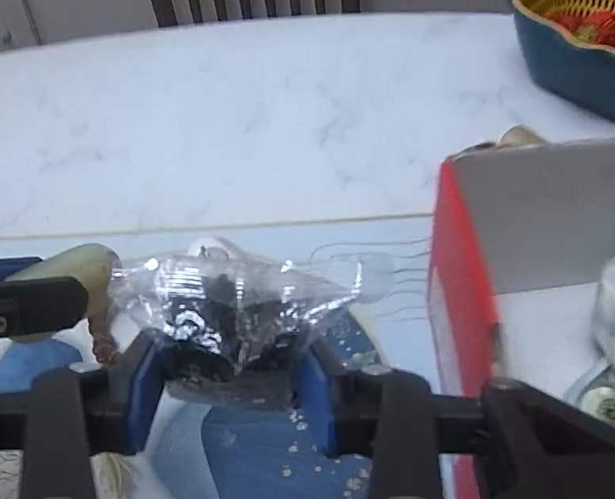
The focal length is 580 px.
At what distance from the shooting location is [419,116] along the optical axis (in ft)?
1.561

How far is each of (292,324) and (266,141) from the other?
0.352 meters

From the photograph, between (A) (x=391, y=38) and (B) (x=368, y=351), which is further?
(A) (x=391, y=38)

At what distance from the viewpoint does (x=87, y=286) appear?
0.605 ft

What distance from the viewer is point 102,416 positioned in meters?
0.092

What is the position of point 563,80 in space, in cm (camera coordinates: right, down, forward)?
(21.7, -13.5, 44.8)

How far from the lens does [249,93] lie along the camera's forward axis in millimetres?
516

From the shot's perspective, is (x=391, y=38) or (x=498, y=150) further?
(x=391, y=38)

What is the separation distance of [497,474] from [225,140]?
0.428 m

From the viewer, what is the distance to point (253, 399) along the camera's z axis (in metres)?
0.136

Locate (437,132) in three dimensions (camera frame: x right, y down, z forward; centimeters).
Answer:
(10.5, -9.1, 45.9)

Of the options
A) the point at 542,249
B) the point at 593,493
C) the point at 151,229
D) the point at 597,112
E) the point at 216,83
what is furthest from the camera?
the point at 216,83

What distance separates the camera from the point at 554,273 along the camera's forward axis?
32.9cm

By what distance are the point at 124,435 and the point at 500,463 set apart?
0.060m

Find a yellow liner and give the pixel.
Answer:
(609,42)

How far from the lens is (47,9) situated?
122.7cm

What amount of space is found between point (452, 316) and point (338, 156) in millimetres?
208

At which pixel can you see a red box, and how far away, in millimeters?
(466,268), 237 millimeters

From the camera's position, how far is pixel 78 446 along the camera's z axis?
7.0 centimetres
